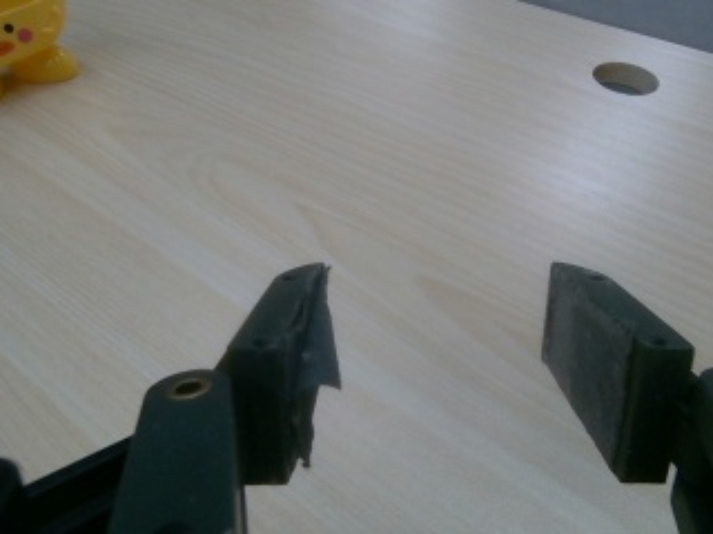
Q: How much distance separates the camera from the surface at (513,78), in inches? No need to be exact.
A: 14 in
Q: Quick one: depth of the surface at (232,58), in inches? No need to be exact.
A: 15 in
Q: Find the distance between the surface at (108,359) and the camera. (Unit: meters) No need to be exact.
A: 0.22 m
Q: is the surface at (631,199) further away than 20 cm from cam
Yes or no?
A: yes
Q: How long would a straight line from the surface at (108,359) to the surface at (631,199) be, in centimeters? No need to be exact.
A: 29 cm
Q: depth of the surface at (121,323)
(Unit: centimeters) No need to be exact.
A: 23 cm
